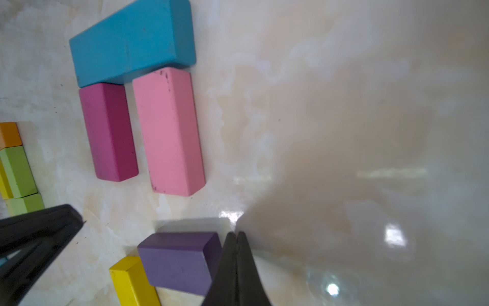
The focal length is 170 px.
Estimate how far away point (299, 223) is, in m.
0.08
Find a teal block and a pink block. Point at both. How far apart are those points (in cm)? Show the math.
Teal block: pixel (141, 40), depth ~ 8.5 cm
Pink block: pixel (163, 93), depth ~ 8.2 cm
Gap in the image plane ~ 2.8 cm
Depth gap = 8.5 - 8.2 = 0.3 cm
Distance = sqrt(gap in the image plane**2 + depth gap**2) = sqrt(2.8**2 + 0.3**2) = 2.8 cm
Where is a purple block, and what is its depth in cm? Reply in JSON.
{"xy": [180, 257], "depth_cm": 9.5}
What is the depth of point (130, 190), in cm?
13.5
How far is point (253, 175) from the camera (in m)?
0.09
